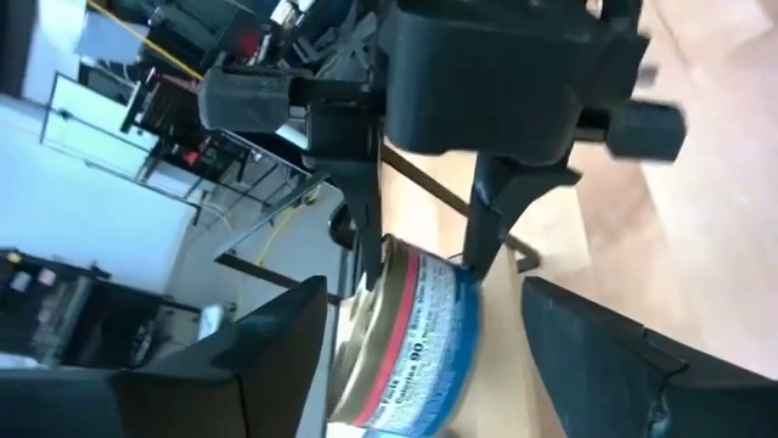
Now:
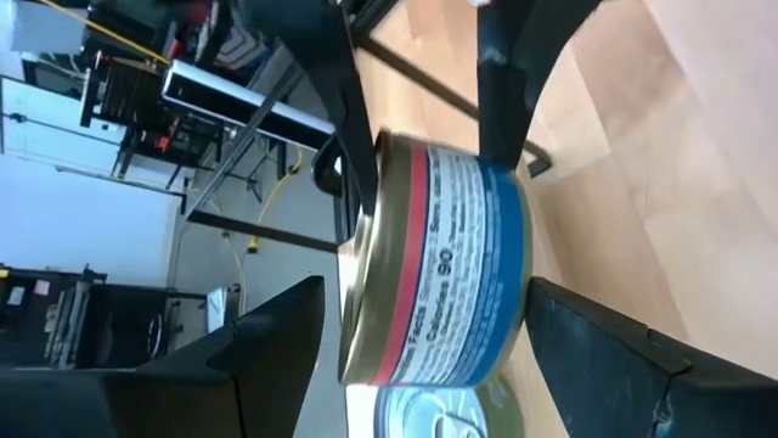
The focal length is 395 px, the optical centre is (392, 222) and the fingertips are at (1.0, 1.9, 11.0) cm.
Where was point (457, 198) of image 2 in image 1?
[434, 306]
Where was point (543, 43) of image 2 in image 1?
[518, 198]
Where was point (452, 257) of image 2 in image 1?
[422, 348]
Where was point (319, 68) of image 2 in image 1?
[351, 193]
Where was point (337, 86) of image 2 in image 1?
[363, 204]
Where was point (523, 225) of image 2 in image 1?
[478, 330]
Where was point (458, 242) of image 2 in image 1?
[428, 339]
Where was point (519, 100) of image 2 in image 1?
[492, 233]
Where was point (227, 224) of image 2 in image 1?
[238, 262]
